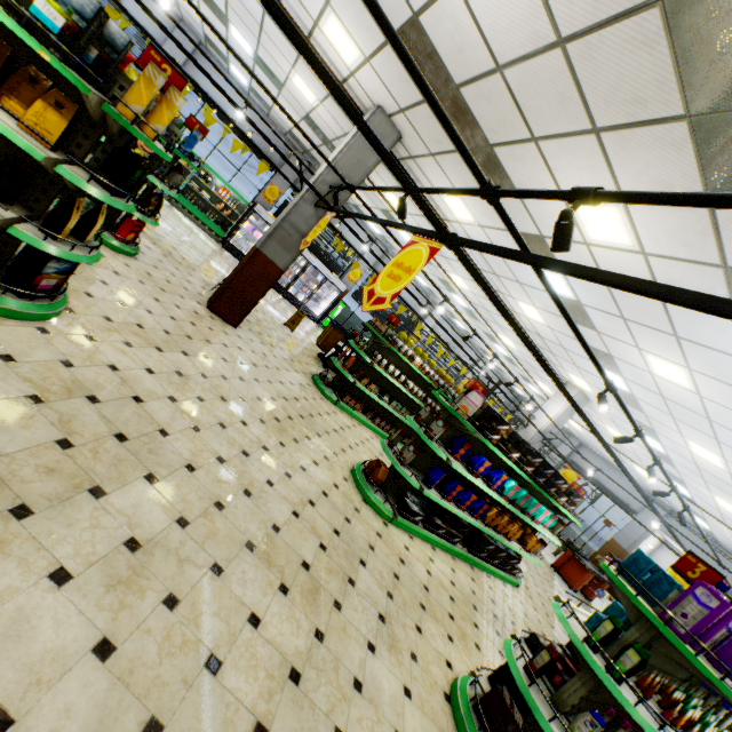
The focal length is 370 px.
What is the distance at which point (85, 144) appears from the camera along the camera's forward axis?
123 inches

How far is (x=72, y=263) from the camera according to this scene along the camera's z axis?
11.2 ft

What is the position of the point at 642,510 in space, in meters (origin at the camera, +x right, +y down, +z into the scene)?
(13.15, 6.89, 17.42)

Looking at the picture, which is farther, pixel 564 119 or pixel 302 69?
pixel 302 69

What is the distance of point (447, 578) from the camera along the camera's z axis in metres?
5.58

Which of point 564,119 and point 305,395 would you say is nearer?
point 564,119

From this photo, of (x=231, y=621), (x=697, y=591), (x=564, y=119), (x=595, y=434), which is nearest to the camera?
(x=231, y=621)

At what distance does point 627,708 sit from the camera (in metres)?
2.68

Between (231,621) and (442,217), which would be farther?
(442,217)

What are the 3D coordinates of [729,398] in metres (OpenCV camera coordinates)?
(5.75, 0.52, 5.79)

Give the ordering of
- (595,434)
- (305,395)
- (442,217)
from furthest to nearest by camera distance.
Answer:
(442,217)
(305,395)
(595,434)

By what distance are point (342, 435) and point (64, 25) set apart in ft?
20.5

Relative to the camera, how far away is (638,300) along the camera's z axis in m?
5.49

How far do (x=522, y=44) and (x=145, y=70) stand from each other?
338 centimetres

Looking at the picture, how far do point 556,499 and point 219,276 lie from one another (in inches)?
387

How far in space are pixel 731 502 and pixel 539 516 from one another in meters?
6.96

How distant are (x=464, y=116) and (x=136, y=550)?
240 inches

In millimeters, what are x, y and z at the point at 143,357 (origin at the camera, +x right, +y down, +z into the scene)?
(-2540, -98, 4180)

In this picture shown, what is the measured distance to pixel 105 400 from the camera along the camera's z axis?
3197 mm

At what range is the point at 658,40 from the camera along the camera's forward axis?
8.80 ft

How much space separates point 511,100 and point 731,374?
489 cm

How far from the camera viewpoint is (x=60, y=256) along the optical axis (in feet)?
10.1

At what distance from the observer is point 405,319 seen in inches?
789
